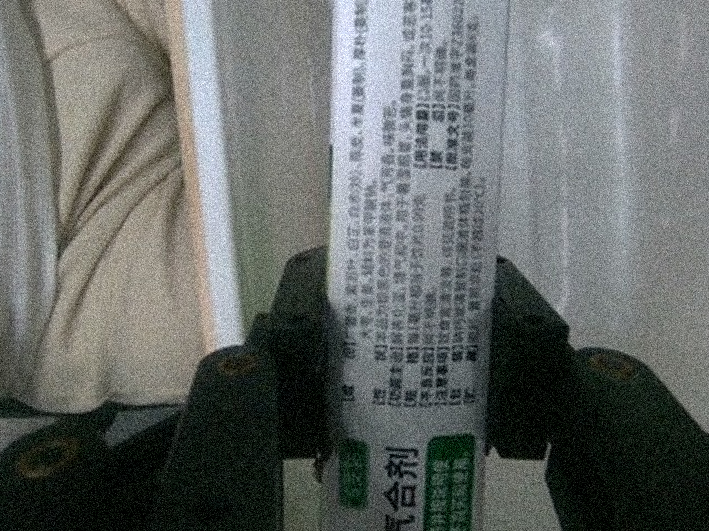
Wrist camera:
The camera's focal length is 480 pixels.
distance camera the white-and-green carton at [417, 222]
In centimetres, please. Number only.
8.1
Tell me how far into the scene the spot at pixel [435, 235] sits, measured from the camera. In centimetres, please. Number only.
8.2
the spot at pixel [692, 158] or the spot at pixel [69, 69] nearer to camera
spot at pixel [692, 158]
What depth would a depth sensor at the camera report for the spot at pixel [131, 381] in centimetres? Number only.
30.9
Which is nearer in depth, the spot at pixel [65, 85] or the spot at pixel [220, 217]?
spot at pixel [220, 217]
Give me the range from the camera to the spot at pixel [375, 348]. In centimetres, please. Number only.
8.4
